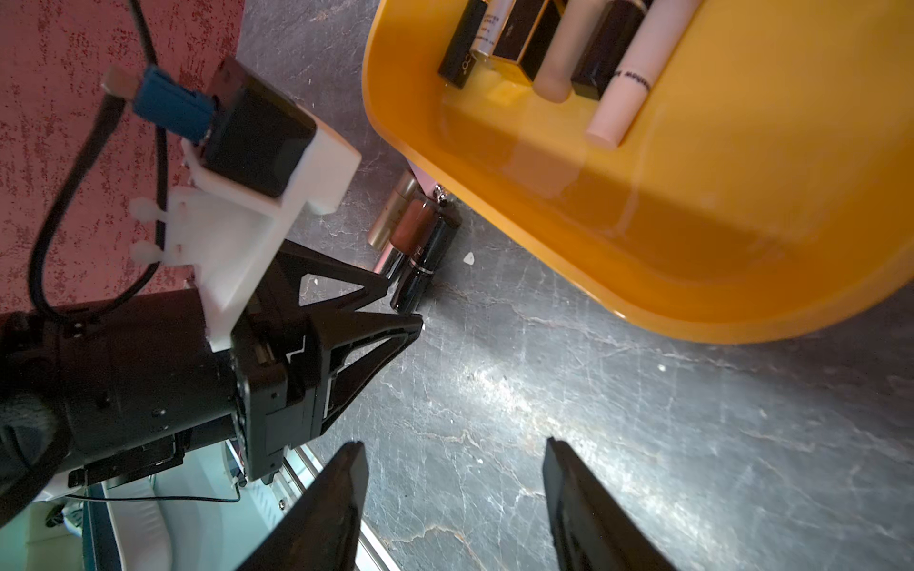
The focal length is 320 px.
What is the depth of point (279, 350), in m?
0.141
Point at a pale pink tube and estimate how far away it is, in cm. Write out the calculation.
Pixel: (668, 18)
Edges: (623, 58), (658, 77)
Apparent size = √((658 − 623)² + (77 − 58)²) = 40 px
Actual size ≈ 1.8 cm
Distance from the camera = focal length × actual size / apparent size = 320 × 1.8 / 40 = 14.4 cm
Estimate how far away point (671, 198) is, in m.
0.157
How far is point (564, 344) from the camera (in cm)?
18.8
